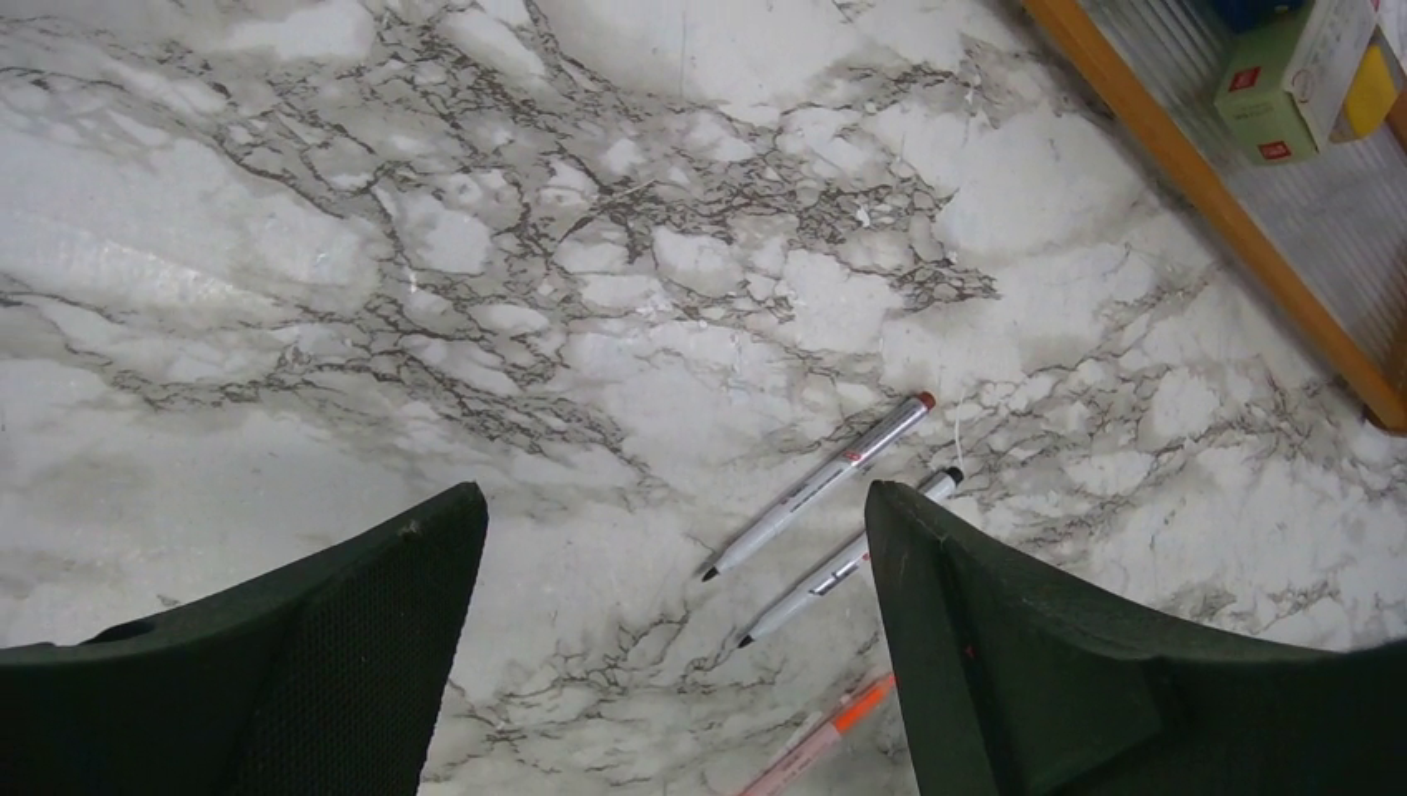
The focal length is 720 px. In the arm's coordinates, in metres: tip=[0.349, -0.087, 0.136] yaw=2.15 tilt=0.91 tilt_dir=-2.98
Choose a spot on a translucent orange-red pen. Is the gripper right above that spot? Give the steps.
Translucent orange-red pen: pixel (866, 700)
Going straight down, the gripper lands at: (528, 437)
Gap right in the image ≈ 0.154 m
Gap up in the image ≈ -0.132 m
Image right, in the arm's axes = (cos(yaw), sin(yaw)) = (cos(2.15), sin(2.15)) = (-0.547, 0.837)
Image up, in the arm's axes = (-sin(yaw), cos(yaw)) = (-0.837, -0.547)
Move = gap right * image right + gap up * image up = 0.154 * (-0.547, 0.837) + (-0.132) * (-0.837, -0.547) = (0.026, 0.201) m
New position = tip + move = (0.349, -0.087) + (0.026, 0.201) = (0.375, 0.114) m
Length of the move = sqrt(0.026^2 + 0.201^2) = 0.203 m
Lined up (within 0.02 m)? 0.203 >= 0.02, so no
